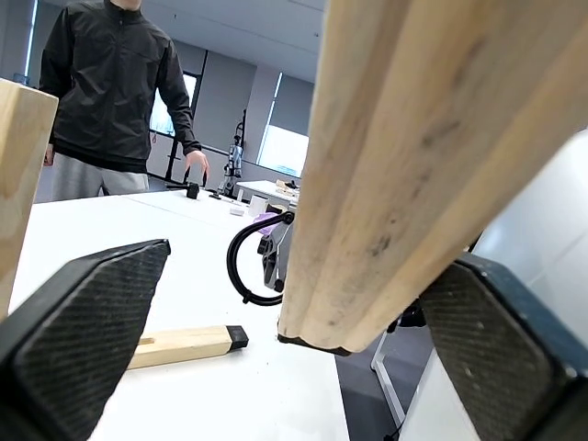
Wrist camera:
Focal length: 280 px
- How far is the point at (81, 288) from me, looking through this camera?
1) 4cm 2) 2cm 3) 7cm
- 3
- How far is the point at (128, 347) from me, looking through this camera?
1) 14cm 2) 8cm
- 2
- How far is the point at (32, 390) from me, looking through this camera?
1) 7cm 2) 5cm 3) 2cm 4) 3cm
- 1
- How far is the point at (70, 378) from me, looking through this camera?
1) 3cm 2) 7cm
- 2
